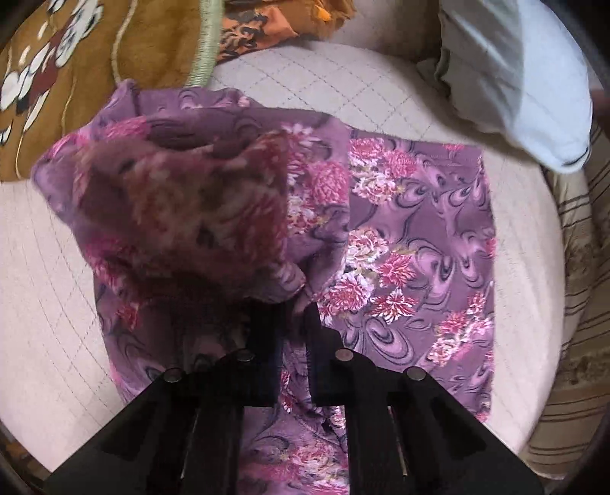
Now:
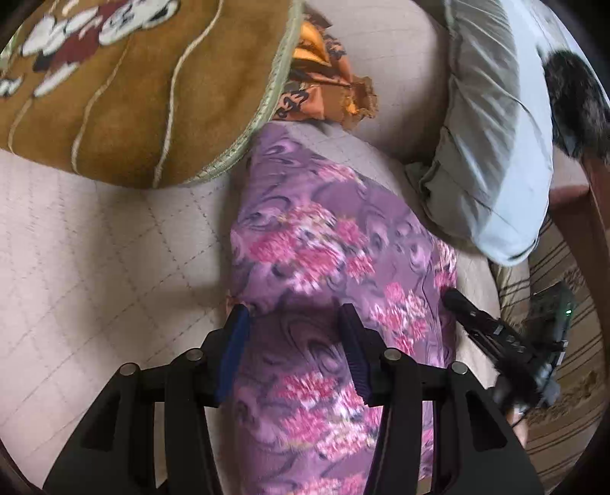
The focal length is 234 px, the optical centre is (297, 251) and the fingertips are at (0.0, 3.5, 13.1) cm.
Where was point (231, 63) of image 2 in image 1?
[161, 24]
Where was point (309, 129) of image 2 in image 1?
[290, 51]
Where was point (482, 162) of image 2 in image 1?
[492, 35]
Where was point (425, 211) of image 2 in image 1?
[451, 109]
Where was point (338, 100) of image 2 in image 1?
[304, 12]
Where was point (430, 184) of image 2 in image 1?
[446, 76]
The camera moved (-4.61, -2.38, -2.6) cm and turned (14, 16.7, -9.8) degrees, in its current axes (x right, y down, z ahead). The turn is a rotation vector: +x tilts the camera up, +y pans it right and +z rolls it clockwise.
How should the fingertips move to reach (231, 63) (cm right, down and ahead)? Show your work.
Match in image 1: (161, 24)
Lens distortion: too large to triangulate
Depth ≈ 11.2 cm
Right of the camera ≈ -4.3 cm
Down from the camera ≈ -12.4 cm
From the fingertips = (right, down, depth) − fingertips = (-4.3, -12.4, 11.2) − (0.0, 3.5, 13.1) = (-4.3, -15.9, -1.9) cm
Would closing now pinch that exact spot? no
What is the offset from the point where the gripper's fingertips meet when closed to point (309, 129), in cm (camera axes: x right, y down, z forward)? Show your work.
Match in image 1: (290, 51)
Lens distortion: too large to triangulate
Depth ≈ 23.3 cm
Right of the camera ≈ 1.3 cm
Down from the camera ≈ -13.5 cm
From the fingertips = (right, down, depth) − fingertips = (1.3, -13.5, 23.3) − (0.0, 3.5, 13.1) = (1.3, -17.0, 10.2) cm
Would closing now pinch that exact spot? no
